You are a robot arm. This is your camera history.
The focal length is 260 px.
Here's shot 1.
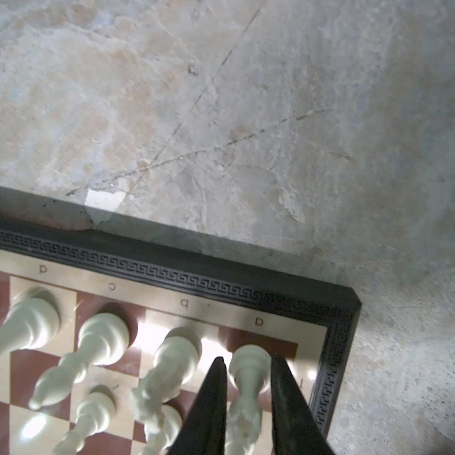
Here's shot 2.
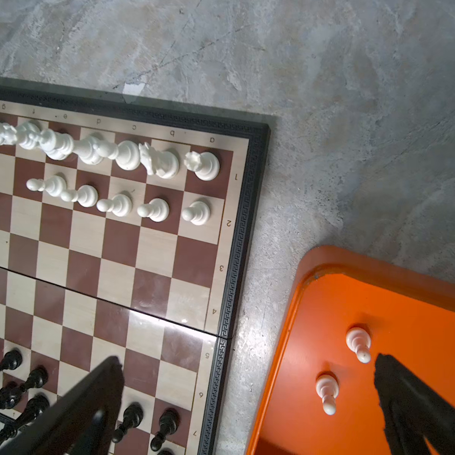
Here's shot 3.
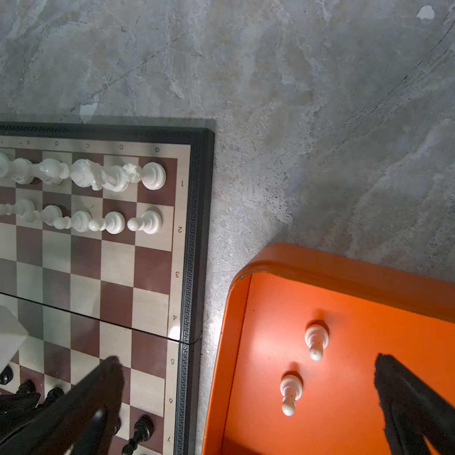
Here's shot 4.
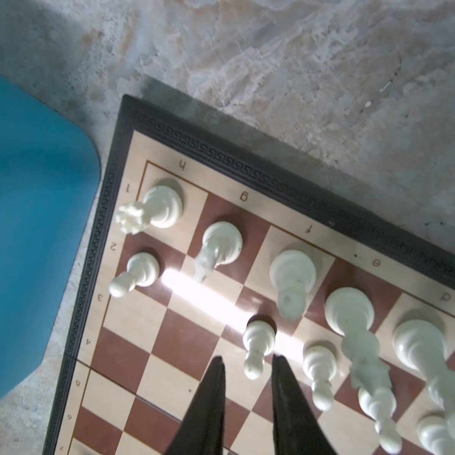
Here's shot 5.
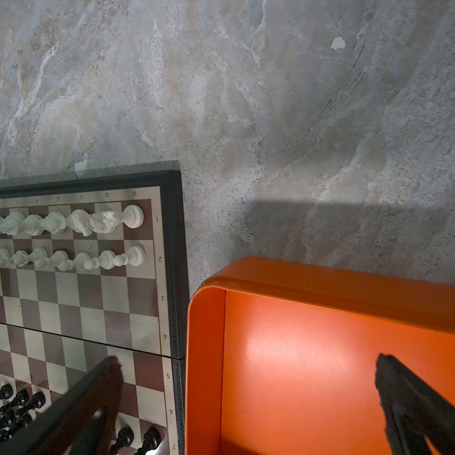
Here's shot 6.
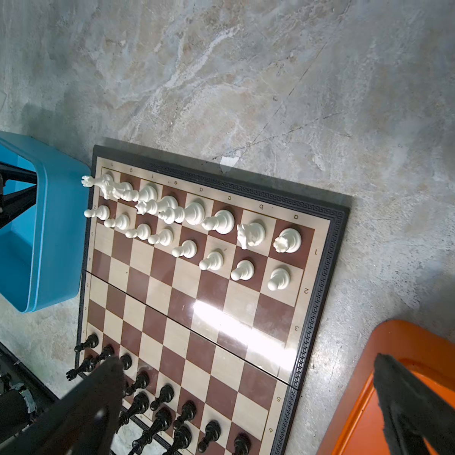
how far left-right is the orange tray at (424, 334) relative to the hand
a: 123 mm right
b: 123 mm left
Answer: a
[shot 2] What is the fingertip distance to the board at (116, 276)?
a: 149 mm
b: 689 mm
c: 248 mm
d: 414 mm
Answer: a
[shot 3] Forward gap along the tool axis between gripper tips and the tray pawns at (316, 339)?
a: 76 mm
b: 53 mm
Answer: b
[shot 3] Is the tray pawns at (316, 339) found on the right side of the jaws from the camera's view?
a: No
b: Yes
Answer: b
